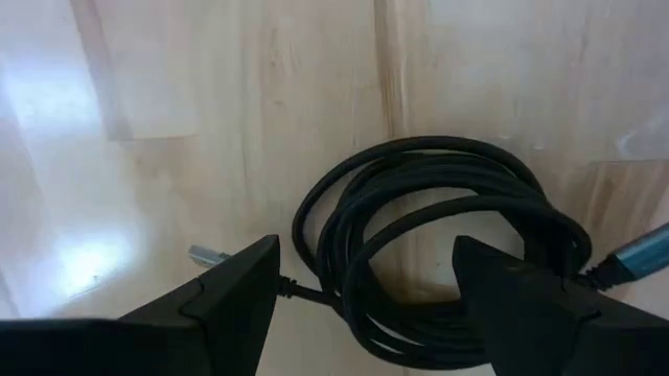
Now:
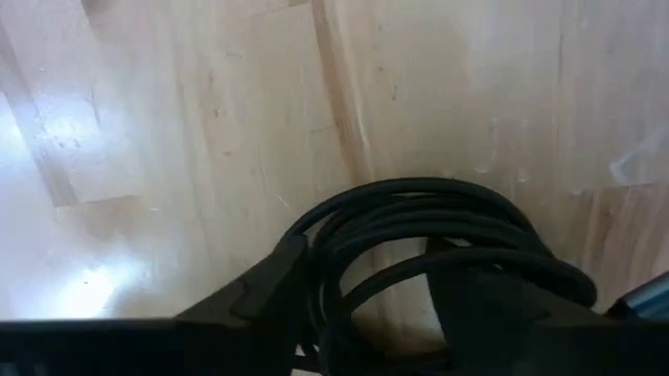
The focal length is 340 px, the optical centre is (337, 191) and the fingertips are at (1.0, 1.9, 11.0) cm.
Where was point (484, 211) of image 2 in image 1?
[500, 170]
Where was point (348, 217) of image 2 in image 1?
[380, 168]
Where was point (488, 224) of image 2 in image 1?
[501, 180]
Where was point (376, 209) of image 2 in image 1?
[406, 163]
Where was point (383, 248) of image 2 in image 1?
[409, 195]
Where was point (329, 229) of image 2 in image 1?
[362, 178]
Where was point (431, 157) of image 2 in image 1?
[461, 121]
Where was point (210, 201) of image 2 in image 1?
[255, 145]
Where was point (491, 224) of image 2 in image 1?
[504, 180]
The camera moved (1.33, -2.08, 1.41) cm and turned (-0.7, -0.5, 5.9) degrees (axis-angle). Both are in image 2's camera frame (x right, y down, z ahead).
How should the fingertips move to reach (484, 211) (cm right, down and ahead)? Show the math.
In image 1: (500, 170)
Lens distortion: small
With the camera's turn undone = (500, 170) rotated by (0.7, 0.5, -5.9) degrees = (501, 149)
Shift in y = 149 - 211 = -62 px
Pixels from centre = 149 - 191 = -42 px
Depth = (focal length · move down - pixels from centre · move ahead) / shift = (340 · (-2.08) - (-42) · 1.41) / (-62) = (-707.2 - (-59.22)) / (-62) = -647.98 / (-62) = 10.5 cm
Right of the camera = (x - centre x) · depth / focal length = (484 - 337) · 10.5 / 340 = 4.5 cm
Down from the camera = (y - centre y) · depth / focal length = (211 - 191) · 10.5 / 340 = 0.6 cm
From the fingertips = (right, down, depth) - fingertips = (4.5, 0.6, 10.5) - (1.0, 1.9, 11.0) = (3.5, -1.3, -0.5) cm
Would the fingertips close on that exact spot? maybe
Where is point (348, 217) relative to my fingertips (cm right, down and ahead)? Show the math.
In image 1: (380, 168)
Lens distortion: small
With the camera's turn undone = (380, 168) rotated by (0.7, 0.5, -5.9) degrees = (380, 159)
Shift in y = 159 - 217 = -58 px
Pixels from centre = 159 - 191 = -32 px
Depth = (focal length · move down - pixels from centre · move ahead) / shift = (340 · (-2.08) - (-32) · 1.41) / (-58) = (-707.2 - (-45.12)) / (-58) = -662.08 / (-58) = 11.4 cm
Right of the camera = (x - centre x) · depth / focal length = (348 - 337) · 11.4 / 340 = 0.4 cm
Down from the camera = (y - centre y) · depth / focal length = (217 - 191) · 11.4 / 340 = 0.9 cm
From the fingertips = (right, down, depth) - fingertips = (0.4, 0.9, 11.4) - (1.0, 1.9, 11.0) = (-0.6, -1.0, 0.4) cm
Would the fingertips close on that exact spot? maybe
